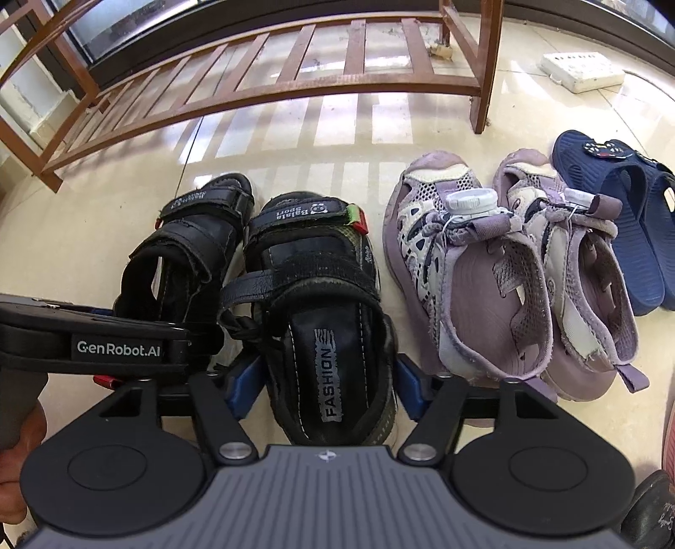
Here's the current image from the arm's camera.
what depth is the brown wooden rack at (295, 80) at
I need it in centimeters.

~25.7 centimeters.

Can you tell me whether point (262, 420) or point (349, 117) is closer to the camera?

Point (262, 420).

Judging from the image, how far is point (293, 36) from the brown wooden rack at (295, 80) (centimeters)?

~28.8 centimeters.

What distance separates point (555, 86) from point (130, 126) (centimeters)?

~57.4 centimeters.

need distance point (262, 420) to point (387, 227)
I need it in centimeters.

~16.0 centimeters.

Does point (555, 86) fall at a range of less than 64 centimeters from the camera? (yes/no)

Yes.

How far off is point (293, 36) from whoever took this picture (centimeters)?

~41.8 centimeters.

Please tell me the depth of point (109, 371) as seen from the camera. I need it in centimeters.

~9.8 centimeters.

